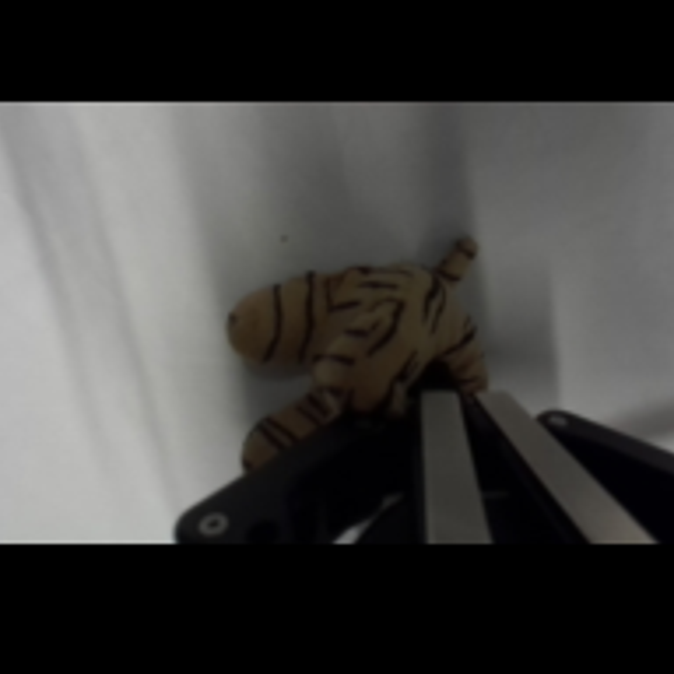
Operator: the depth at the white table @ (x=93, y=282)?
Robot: 17.1 centimeters
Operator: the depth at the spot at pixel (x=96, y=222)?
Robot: 16.8 centimeters
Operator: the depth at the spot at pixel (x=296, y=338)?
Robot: 15.0 centimeters
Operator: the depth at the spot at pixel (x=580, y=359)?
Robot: 17.6 centimeters
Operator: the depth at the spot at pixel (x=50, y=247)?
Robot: 16.9 centimeters
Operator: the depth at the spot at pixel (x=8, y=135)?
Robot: 16.3 centimeters
